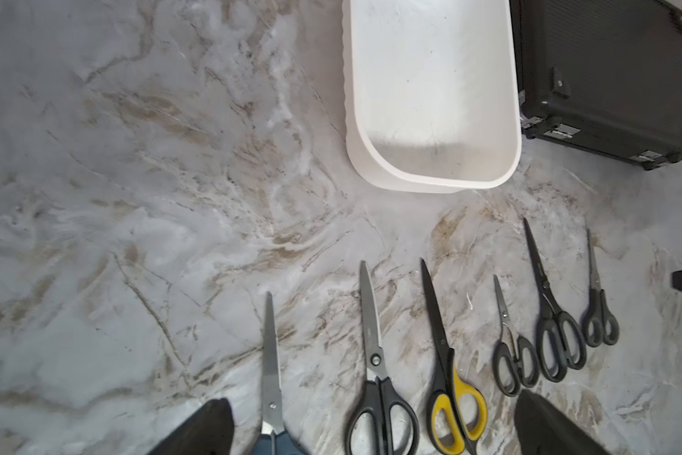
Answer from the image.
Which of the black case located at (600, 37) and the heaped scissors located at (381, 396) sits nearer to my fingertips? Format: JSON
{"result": "heaped scissors"}

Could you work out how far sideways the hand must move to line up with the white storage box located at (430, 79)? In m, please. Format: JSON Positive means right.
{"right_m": 0.059}

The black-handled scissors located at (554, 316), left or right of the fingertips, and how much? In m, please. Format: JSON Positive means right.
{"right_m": 0.207}

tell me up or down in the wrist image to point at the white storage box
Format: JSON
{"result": "up"}

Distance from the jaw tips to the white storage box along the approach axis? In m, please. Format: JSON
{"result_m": 0.305}

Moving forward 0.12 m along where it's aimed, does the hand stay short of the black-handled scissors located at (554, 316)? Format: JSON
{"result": true}

